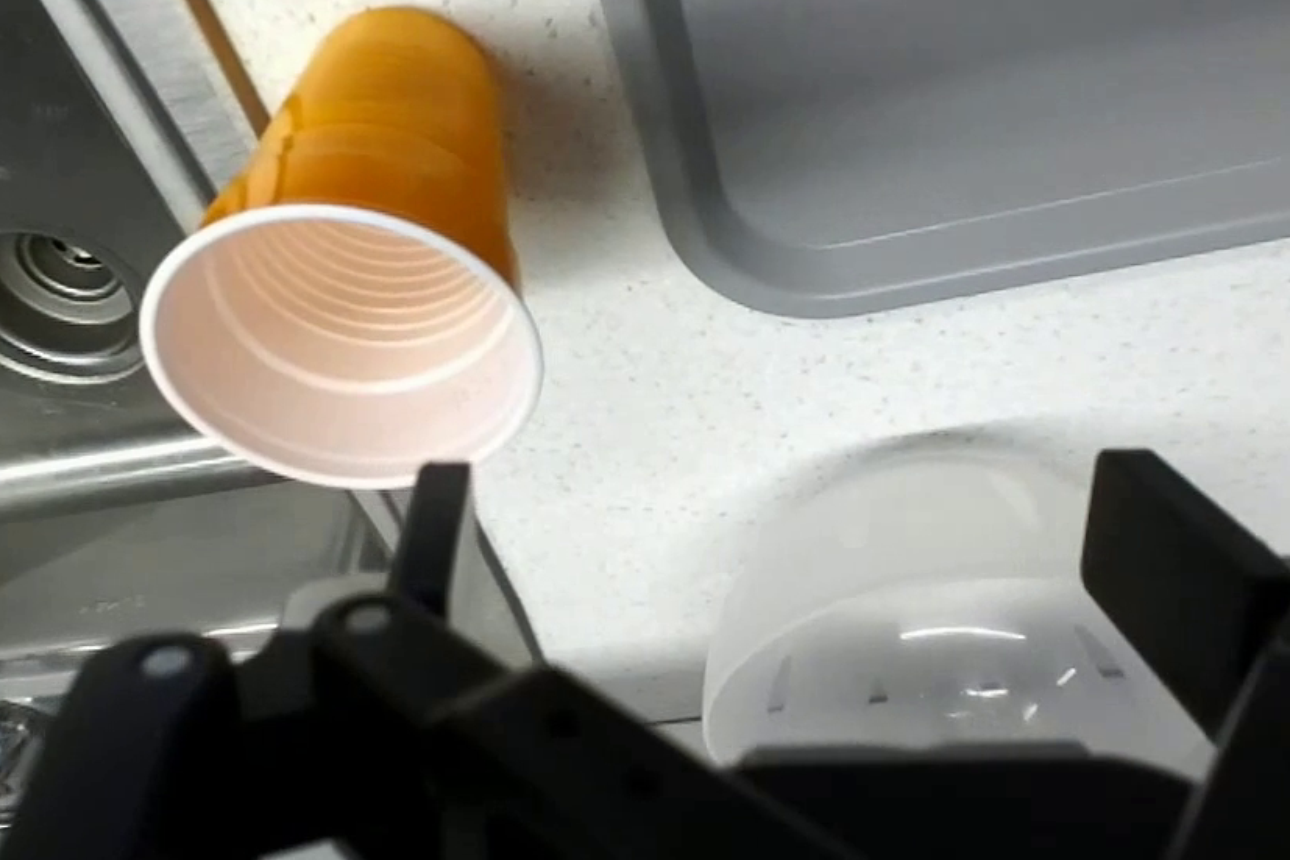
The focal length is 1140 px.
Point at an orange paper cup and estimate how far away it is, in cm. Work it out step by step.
Location: (339, 328)
Edges: (255, 463), (500, 126)
Size in pixels = √((500 - 255)² + (463 - 126)²) = 417 px
Actual size ≈ 10.9 cm
Depth = focal length · actual size / size in pixels = 1140 · 10.9 / 417 = 29.8 cm
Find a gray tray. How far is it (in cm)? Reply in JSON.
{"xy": [1045, 52], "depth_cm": 33.3}
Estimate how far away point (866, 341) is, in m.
0.421
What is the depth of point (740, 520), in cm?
50.0
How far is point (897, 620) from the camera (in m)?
0.410
